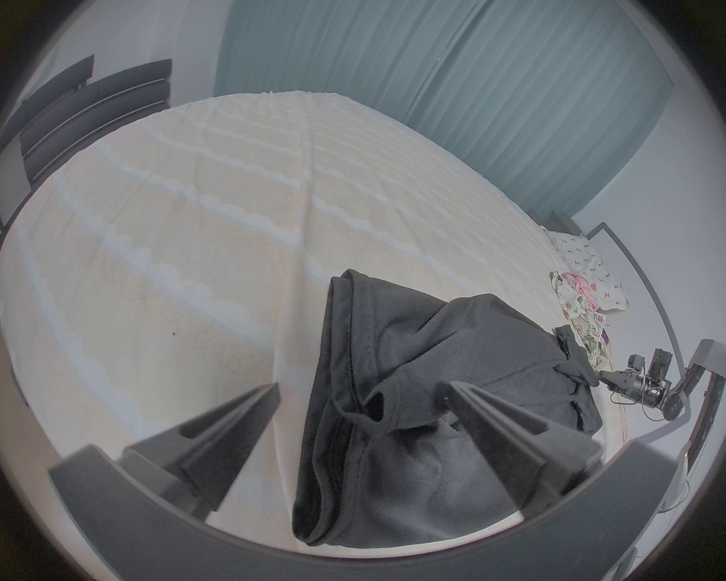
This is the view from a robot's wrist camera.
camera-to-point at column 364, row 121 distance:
52.9cm
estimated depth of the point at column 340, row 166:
25.6cm
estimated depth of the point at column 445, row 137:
113.5cm
